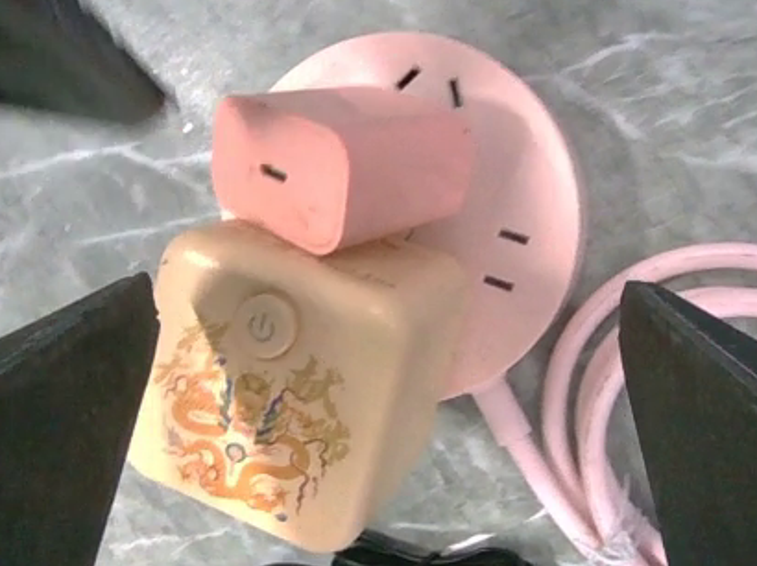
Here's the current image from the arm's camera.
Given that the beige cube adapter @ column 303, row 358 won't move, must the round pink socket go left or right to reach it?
Left.
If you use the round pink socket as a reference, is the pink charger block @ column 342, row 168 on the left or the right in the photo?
Left.
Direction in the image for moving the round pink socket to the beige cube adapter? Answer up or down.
Down.
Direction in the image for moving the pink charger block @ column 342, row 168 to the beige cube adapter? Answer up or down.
Down.
